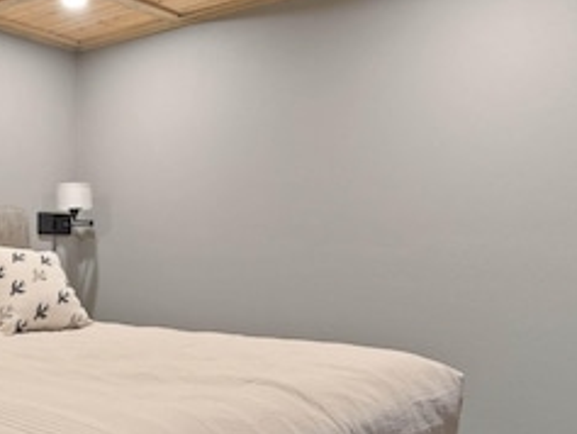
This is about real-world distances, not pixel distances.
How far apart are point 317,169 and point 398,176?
39 centimetres

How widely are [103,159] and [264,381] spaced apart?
8.58 feet

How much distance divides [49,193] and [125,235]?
508mm

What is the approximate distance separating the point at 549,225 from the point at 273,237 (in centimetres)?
120

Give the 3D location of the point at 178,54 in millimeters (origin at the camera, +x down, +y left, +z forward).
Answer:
(-862, 602, 3884)

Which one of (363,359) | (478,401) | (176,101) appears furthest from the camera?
(176,101)

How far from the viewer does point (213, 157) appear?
12.2ft

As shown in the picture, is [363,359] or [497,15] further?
[497,15]

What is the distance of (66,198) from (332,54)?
160 centimetres

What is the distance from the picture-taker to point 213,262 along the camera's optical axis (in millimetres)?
3684

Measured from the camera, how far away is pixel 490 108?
3.01m

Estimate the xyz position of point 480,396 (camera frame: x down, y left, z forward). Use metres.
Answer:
(0.71, -0.74, 2.96)

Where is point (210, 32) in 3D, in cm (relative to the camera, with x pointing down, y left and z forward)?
(-95, 42, 379)

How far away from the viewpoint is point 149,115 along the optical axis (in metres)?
3.95

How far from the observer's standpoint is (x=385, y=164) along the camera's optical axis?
3.21 meters

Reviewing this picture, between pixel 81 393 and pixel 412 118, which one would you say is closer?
pixel 81 393

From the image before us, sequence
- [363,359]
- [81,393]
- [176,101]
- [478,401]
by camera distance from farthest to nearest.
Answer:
[176,101] → [478,401] → [363,359] → [81,393]

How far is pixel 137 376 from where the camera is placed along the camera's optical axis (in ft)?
6.31

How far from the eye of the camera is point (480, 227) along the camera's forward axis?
3.00 meters

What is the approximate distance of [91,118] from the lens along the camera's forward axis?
4.17 metres

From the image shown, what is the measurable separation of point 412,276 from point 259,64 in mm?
1285

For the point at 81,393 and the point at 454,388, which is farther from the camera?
the point at 454,388

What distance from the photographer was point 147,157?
12.9 feet
